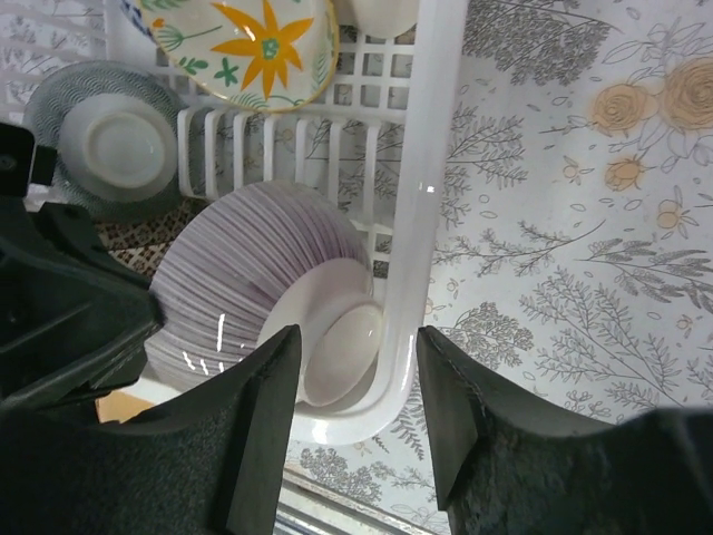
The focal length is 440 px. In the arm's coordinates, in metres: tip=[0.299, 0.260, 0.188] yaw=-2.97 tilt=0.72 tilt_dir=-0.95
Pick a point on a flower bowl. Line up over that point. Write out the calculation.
Flower bowl: at (240, 45)
Going straight down, the gripper lands at: (398, 290)
Gap right in the image ≈ -0.145 m
Gap up in the image ≈ 0.136 m
Image right, in the arm's axes = (cos(yaw), sin(yaw)) = (cos(-2.97), sin(-2.97)) = (-0.985, -0.171)
Image up, in the arm's axes = (-sin(yaw), cos(yaw)) = (0.171, -0.985)
Move = gap right × image right + gap up × image up = -0.145 × (-0.985, -0.171) + 0.136 × (0.171, -0.985) = (0.166, -0.109) m
Goal = tip + move = (0.299, 0.260) + (0.166, -0.109) = (0.465, 0.151) m
Length of the move = √(0.166² + (-0.109)²) = 0.199 m
Lined up before moving (within 0.02 m)? 0.199 ≥ 0.02, so no
